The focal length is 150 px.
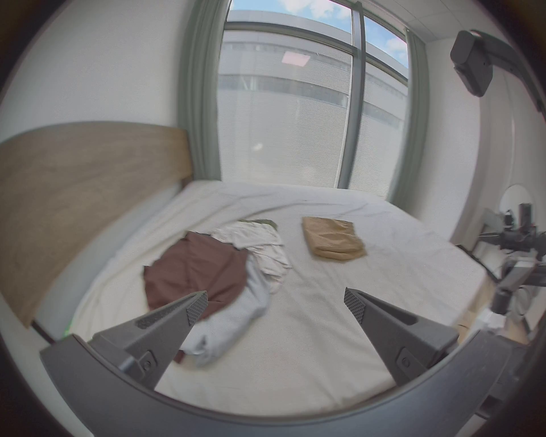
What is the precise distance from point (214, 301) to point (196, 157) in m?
1.285

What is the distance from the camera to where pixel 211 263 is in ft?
1.240

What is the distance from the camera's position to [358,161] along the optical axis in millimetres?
1447

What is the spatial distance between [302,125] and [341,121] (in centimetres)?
45.9

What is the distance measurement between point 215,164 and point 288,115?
866 mm

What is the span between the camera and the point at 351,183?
5.116ft

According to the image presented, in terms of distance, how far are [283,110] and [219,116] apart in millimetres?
623

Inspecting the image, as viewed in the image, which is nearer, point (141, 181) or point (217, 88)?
point (141, 181)

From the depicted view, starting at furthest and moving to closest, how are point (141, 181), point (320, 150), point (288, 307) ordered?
1. point (320, 150)
2. point (141, 181)
3. point (288, 307)

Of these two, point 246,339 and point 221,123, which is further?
point 221,123

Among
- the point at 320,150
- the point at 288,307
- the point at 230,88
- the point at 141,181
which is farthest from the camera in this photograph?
the point at 320,150

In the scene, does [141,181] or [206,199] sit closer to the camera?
[141,181]

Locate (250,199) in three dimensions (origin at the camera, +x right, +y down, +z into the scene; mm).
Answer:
(-146, -126, 956)

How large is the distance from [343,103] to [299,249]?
166.3 centimetres

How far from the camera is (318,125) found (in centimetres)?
134.2

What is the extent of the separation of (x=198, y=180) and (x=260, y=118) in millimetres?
848

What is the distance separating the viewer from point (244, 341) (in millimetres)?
253

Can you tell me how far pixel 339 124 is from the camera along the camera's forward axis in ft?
4.425

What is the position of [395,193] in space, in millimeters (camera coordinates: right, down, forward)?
(1561, -328, 1519)

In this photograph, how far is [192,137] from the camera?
1080mm

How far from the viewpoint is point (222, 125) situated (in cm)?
123.5

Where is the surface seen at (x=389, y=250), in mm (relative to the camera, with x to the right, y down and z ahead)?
(535, 145, 555)

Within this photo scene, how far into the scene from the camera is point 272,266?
427 millimetres
